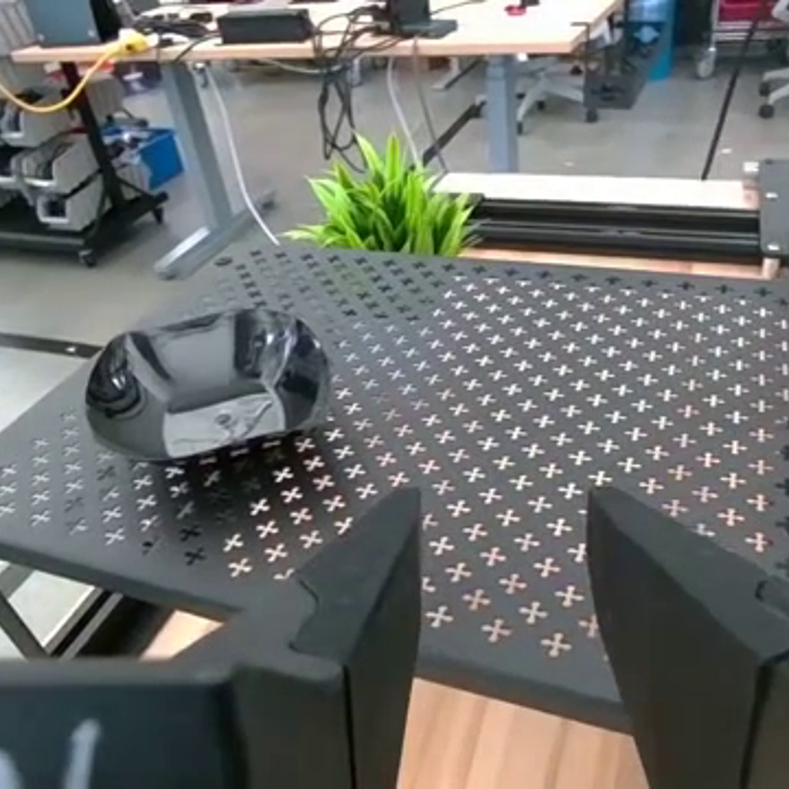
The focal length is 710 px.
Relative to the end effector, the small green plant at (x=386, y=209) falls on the left.
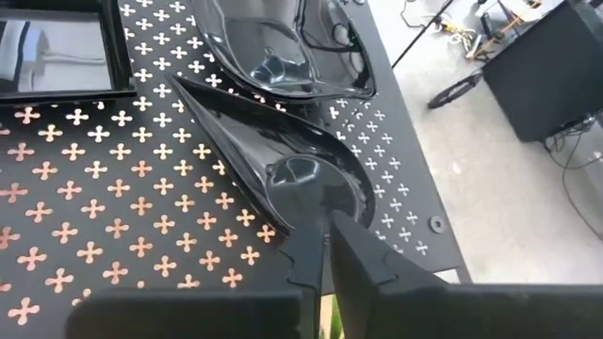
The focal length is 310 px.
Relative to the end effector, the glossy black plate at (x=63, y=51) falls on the left.
